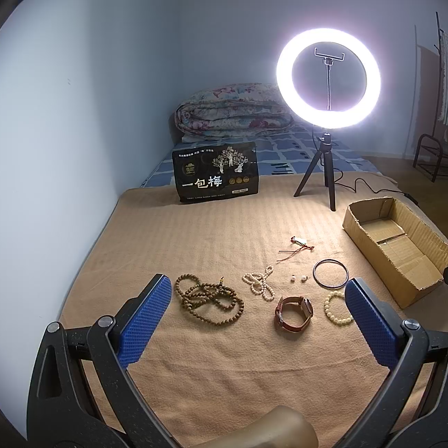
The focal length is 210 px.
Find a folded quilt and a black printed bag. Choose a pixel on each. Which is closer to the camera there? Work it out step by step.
Folded quilt: at (234, 110), depth ≈ 111.1 cm
Black printed bag: at (217, 172), depth ≈ 57.2 cm
Comparison: 57.2 < 111.1
Answer: black printed bag
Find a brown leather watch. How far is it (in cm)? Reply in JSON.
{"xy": [294, 314], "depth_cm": 31.2}
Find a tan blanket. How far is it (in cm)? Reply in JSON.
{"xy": [221, 362], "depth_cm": 25.0}
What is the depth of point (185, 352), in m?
0.259
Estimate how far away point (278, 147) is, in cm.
102.7
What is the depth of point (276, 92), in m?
1.060
